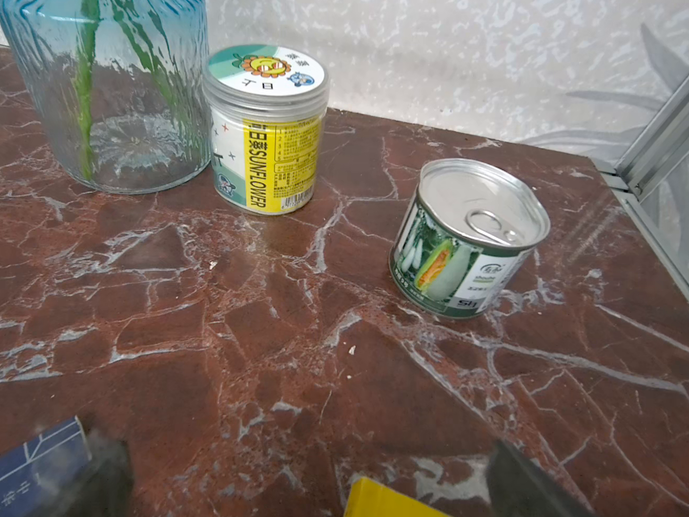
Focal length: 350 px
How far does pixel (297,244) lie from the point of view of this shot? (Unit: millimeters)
253 mm.
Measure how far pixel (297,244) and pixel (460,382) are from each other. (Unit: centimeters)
13.2 cm.
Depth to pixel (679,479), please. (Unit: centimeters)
20.0 cm.
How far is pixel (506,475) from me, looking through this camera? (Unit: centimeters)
8.7 cm.
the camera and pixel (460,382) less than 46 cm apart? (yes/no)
Yes.
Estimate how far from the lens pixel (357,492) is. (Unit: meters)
0.149 m.
